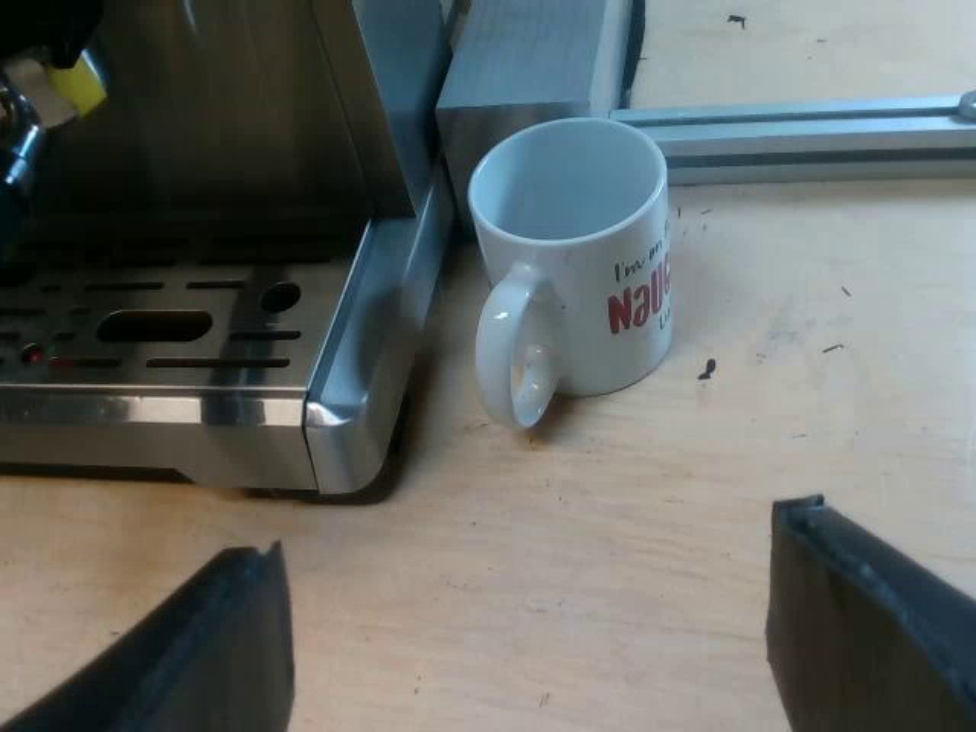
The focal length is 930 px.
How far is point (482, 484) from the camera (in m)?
0.406
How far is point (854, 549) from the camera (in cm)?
9.4
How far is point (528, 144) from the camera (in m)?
0.407
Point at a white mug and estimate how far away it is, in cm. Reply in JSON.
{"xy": [580, 260], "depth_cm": 36.2}
